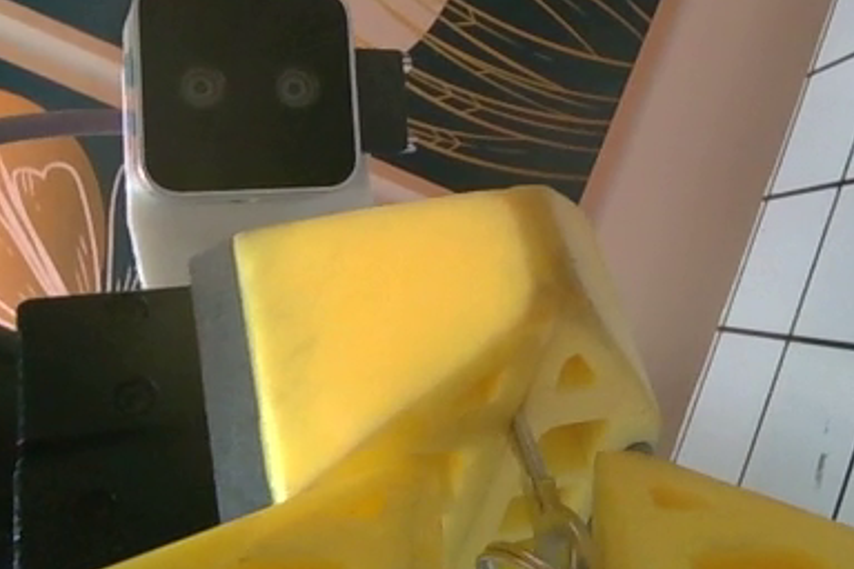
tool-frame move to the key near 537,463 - 2 millimetres right / 2 millimetres up / 3 millimetres forward
